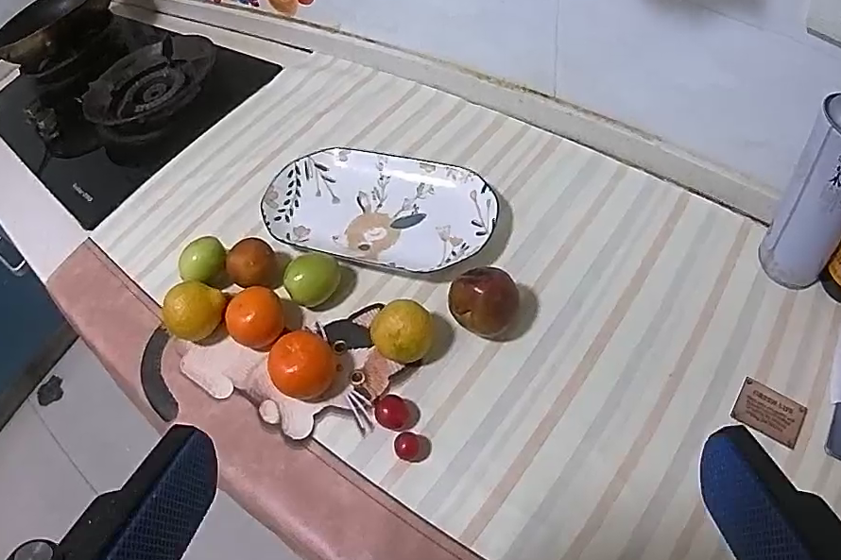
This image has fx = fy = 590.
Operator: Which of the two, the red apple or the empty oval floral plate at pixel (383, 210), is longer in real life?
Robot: The empty oval floral plate
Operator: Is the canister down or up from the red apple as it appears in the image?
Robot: Up
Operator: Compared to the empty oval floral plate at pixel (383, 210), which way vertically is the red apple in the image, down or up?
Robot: Down
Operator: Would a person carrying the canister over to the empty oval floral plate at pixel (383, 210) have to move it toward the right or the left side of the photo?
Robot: Left
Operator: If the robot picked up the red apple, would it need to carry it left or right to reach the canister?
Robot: Right
